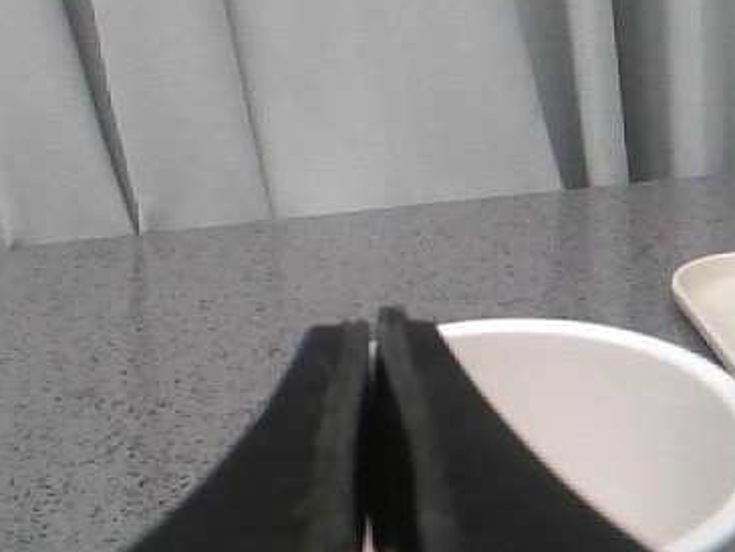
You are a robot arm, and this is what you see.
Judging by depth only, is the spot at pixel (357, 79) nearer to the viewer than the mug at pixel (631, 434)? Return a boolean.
False
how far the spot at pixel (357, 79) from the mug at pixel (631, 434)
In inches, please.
17.4 in.
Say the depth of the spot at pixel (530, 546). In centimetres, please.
7.2 cm.
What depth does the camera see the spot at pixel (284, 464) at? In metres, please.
0.085 m.
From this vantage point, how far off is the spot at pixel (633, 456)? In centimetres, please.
21.7 cm.
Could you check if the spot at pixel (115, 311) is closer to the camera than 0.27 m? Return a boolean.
False
